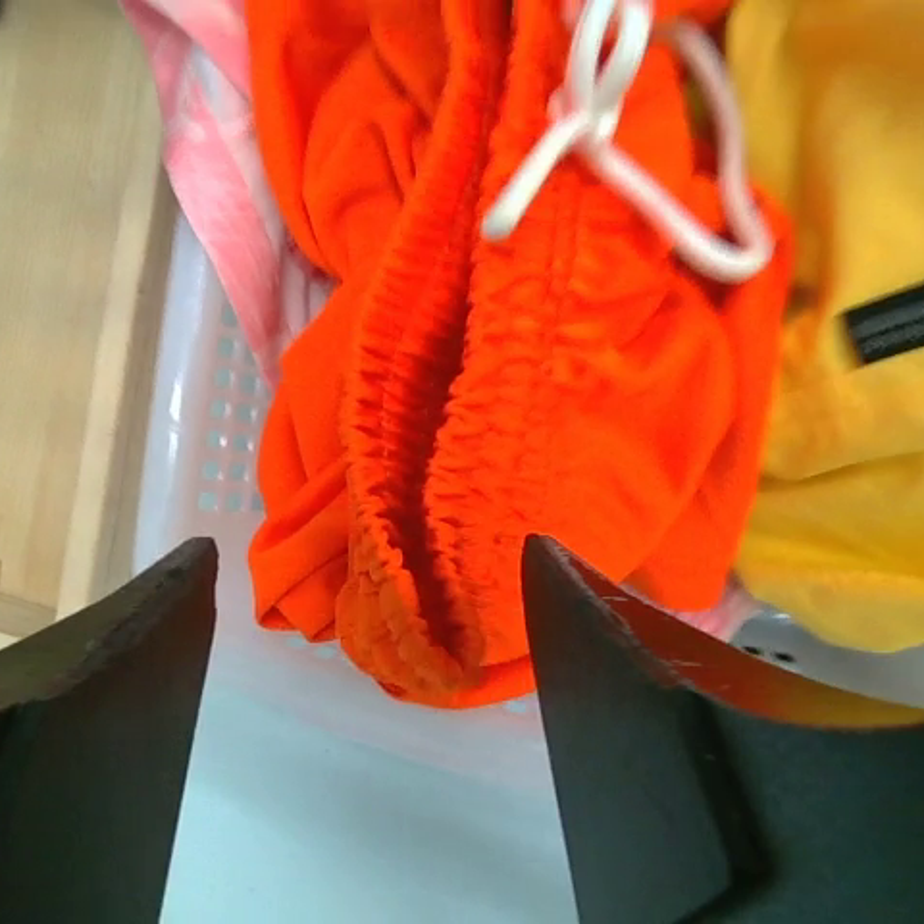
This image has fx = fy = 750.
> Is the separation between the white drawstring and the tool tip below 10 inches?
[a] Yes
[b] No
[a] Yes
